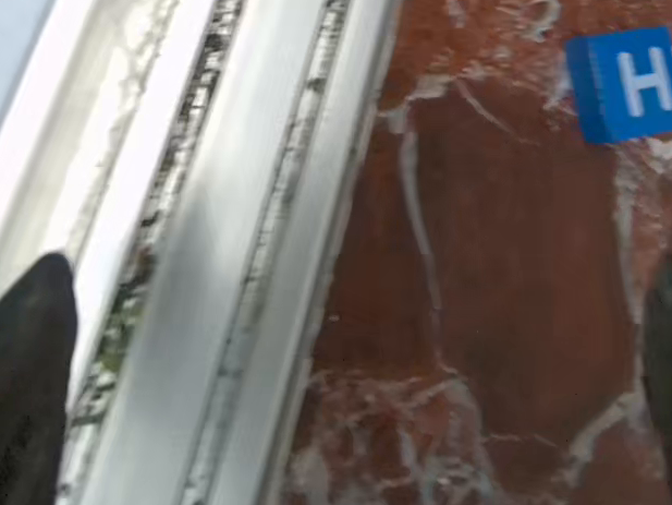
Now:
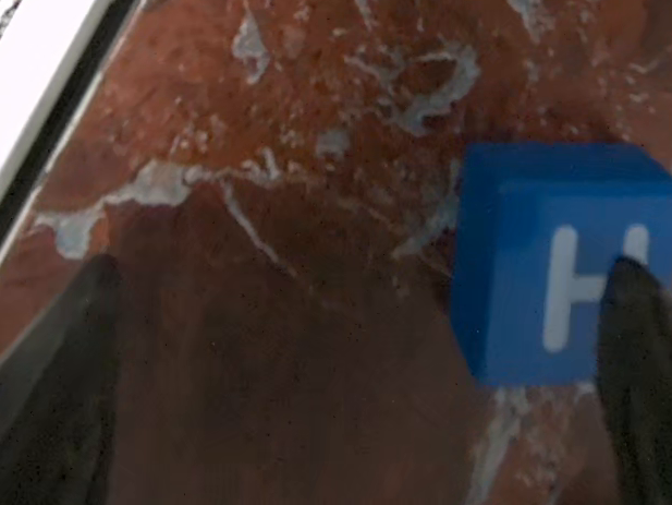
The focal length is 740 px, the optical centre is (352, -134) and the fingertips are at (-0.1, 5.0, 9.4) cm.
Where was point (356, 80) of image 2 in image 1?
[505, 18]
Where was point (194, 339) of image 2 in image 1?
[464, 169]
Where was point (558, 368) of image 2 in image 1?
[642, 124]
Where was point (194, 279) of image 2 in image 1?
[456, 135]
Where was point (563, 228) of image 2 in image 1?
[621, 53]
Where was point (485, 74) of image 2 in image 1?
[562, 6]
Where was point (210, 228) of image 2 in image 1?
[457, 106]
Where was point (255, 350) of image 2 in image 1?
[494, 171]
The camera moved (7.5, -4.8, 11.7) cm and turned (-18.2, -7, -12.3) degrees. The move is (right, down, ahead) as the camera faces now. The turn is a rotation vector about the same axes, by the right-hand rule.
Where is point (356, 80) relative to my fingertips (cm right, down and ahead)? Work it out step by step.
Same point in image 1: (505, 18)
Lens distortion: small
With the camera's turn undone = (505, 18) rotated by (18.2, 7, 12.3) degrees = (586, -178)
Parallax in y = -178 - 80 = -258 px
Pixels from centre = -178 - (-134) = -44 px
Depth = (focal length * move down - pixels from centre * move ahead) / parallax = (740 * (-4.8) - (-44) * 11.7) / (-258) = (-3552 - (-514.8)) / (-258) = -3037.2 / (-258) = 11.8 cm
Right of the camera: about 0.1 cm
Down from the camera: about 3.2 cm
From the fingertips = (right, down, depth) - fingertips = (0.1, 3.2, 11.8) - (-0.1, 5.0, 9.4) = (0.2, -1.8, 2.4) cm
Would closing now pinch that exact spot? no
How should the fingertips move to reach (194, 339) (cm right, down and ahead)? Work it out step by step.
Same point in image 1: (464, 169)
Lens distortion: small
With the camera's turn undone = (464, 169) rotated by (18.2, 7, 12.3) degrees = (506, -52)
Parallax in y = -52 - 339 = -391 px
Pixels from centre = -52 - (-134) = 82 px
Depth = (focal length * move down - pixels from centre * move ahead) / parallax = (740 * (-4.8) - 82 * 11.7) / (-391) = (-3552 - 959.4) / (-391) = -4511.4 / (-391) = 11.5 cm
Right of the camera: about -2.4 cm
Down from the camera: about 6.9 cm
From the fingertips = (right, down, depth) - fingertips = (-2.4, 6.9, 11.5) - (-0.1, 5.0, 9.4) = (-2.3, 1.9, 2.1) cm
Would closing now pinch that exact spot? no
